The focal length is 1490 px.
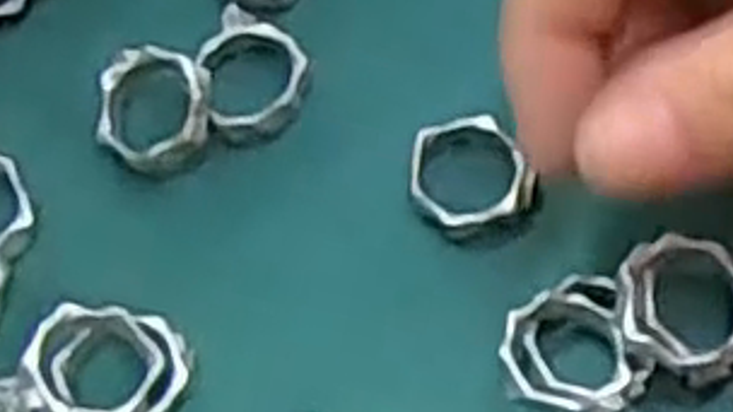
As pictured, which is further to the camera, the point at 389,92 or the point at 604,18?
the point at 389,92

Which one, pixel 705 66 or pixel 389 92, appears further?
pixel 389 92

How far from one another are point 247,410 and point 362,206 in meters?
0.04

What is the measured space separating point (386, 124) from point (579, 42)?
0.06 metres

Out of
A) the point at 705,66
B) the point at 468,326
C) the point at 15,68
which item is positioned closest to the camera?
the point at 705,66

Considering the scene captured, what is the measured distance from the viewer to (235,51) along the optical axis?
0.896 feet

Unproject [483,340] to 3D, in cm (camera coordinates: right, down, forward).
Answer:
(1.9, 2.2, 24.7)

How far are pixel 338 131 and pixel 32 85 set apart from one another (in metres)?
0.06

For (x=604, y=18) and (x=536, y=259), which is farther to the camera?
(x=536, y=259)

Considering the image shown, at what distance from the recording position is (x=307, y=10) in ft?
0.91

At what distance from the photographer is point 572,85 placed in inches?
8.57

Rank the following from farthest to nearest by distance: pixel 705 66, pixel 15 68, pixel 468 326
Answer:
pixel 15 68 → pixel 468 326 → pixel 705 66

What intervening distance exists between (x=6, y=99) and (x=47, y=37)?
0.01 m

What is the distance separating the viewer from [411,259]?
0.26 metres

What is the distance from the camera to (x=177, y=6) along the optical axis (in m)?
0.28

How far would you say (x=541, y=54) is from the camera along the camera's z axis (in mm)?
218

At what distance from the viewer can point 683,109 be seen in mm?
205

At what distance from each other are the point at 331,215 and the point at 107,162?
0.04 metres

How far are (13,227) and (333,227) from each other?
2.15 inches

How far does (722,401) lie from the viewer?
0.24 metres

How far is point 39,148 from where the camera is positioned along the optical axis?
27.0cm

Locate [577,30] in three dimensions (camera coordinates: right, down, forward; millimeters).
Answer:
(31, -26, 216)

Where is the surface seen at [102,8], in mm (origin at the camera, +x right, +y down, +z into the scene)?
(-49, -37, 284)
